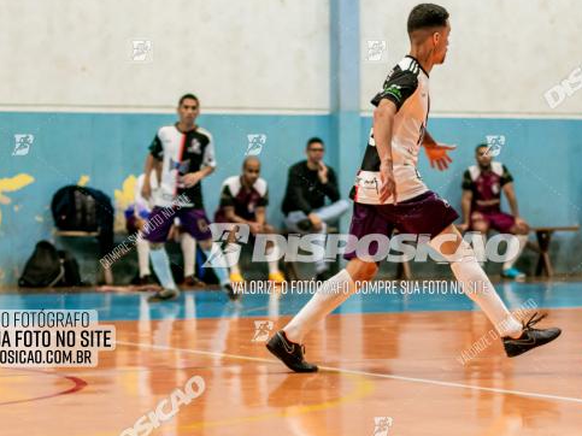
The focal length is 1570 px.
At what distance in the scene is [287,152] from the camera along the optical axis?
77.9 ft

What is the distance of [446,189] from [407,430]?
16.9 metres

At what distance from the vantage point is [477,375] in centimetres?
1044

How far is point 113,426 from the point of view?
8006 millimetres

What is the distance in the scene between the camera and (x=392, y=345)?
12798 mm

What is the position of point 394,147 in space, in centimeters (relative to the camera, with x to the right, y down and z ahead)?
(68, -47, 1034)

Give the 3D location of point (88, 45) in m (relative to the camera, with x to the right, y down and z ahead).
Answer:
(-2.90, -2.48, 22.73)

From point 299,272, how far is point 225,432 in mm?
16042

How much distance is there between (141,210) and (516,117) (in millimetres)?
6599

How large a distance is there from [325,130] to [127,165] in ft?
10.4

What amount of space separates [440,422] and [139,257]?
14638mm

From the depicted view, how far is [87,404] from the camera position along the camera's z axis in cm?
904

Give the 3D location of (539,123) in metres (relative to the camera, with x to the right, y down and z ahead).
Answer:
(4.02, -1.54, 25.26)

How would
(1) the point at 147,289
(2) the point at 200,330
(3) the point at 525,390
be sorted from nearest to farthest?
1. (3) the point at 525,390
2. (2) the point at 200,330
3. (1) the point at 147,289

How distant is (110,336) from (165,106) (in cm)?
982

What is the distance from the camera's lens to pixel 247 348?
41.1ft

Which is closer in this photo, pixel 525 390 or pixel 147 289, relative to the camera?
pixel 525 390

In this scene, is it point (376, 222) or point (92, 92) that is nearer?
point (376, 222)

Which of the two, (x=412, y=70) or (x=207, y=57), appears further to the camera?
(x=207, y=57)

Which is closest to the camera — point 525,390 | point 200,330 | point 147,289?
point 525,390

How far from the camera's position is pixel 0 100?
22378mm

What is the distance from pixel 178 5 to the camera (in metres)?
23.2

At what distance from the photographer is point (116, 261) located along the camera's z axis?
22673mm
